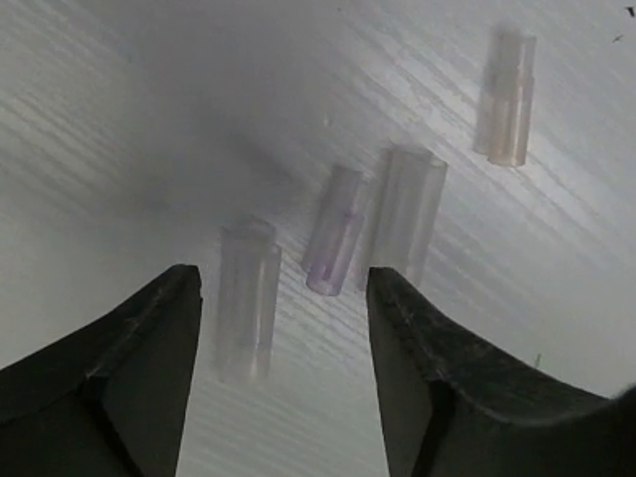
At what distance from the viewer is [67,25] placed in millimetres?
141

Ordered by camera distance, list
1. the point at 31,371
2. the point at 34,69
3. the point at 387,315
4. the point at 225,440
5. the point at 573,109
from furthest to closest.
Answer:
the point at 225,440 → the point at 573,109 → the point at 34,69 → the point at 387,315 → the point at 31,371

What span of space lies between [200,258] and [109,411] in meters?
0.088

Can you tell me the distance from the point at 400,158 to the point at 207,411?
0.092 metres

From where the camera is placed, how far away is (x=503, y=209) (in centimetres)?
17.9

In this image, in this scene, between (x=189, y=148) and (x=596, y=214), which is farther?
(x=596, y=214)

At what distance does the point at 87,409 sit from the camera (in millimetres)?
77

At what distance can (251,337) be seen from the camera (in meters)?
0.181

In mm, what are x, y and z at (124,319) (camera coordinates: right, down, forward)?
(-33, 14, 107)

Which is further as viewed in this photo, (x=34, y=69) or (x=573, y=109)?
(x=573, y=109)

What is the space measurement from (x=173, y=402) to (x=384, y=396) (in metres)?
0.040

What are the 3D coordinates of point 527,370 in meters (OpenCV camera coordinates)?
(0.028, 0.018, 0.087)

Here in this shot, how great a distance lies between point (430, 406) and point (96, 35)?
114 mm

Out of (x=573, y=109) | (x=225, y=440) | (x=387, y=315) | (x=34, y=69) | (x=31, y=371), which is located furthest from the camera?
(x=225, y=440)

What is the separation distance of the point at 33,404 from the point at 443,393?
0.047m

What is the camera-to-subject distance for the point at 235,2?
145mm

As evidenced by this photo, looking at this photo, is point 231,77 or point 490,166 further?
point 490,166

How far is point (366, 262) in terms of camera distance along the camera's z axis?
0.178 meters

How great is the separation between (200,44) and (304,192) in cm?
4.6

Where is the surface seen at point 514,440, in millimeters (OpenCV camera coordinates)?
(14, 14, 46)

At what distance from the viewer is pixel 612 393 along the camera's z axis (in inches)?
8.37

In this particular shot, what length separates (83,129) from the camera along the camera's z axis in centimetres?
15.1

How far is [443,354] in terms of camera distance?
0.300ft
